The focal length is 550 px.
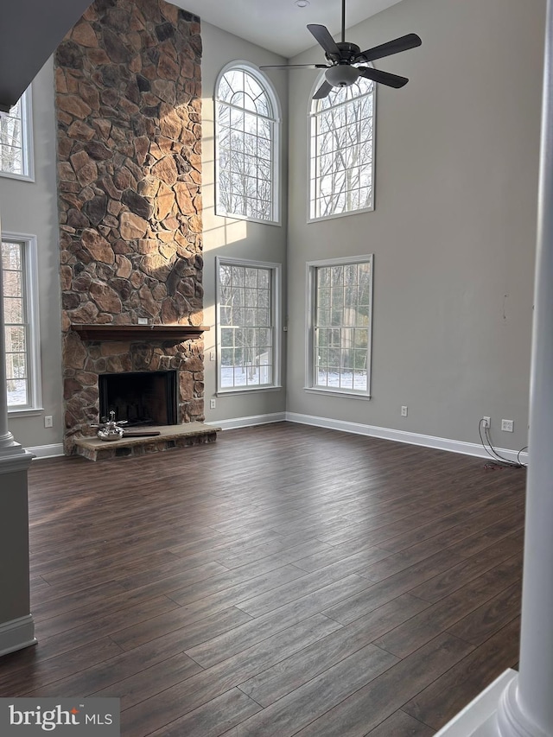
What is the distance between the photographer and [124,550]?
11.1ft

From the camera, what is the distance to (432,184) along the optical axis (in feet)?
20.2

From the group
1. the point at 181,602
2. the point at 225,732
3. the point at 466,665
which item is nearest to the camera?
the point at 225,732

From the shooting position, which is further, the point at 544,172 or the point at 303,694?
the point at 303,694

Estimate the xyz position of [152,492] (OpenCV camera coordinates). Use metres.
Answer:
(-1.05, 1.04, 4.62)

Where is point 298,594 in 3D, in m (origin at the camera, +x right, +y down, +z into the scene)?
(0.11, 1.18, 2.85)

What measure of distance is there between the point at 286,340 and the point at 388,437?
2.23 metres

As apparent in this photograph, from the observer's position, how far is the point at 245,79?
293 inches

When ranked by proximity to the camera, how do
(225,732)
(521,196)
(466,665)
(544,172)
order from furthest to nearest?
1. (521,196)
2. (466,665)
3. (225,732)
4. (544,172)

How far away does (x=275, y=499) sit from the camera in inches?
174

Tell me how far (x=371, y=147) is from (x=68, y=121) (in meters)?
3.54

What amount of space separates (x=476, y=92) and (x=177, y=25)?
3.60 m

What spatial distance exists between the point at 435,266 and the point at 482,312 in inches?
31.1

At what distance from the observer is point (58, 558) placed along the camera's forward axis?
3279mm

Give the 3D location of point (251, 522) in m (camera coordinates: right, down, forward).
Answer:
(-0.18, 1.09, 3.90)

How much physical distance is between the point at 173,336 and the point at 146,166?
2008 mm

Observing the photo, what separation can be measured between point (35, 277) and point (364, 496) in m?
3.94

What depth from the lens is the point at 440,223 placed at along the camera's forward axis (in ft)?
20.1

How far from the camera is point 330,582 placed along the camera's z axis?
9.80 ft

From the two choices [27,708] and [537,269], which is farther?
[27,708]

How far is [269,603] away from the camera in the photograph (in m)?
2.76

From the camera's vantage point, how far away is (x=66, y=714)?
76.9 inches

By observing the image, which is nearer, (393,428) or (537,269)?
(537,269)
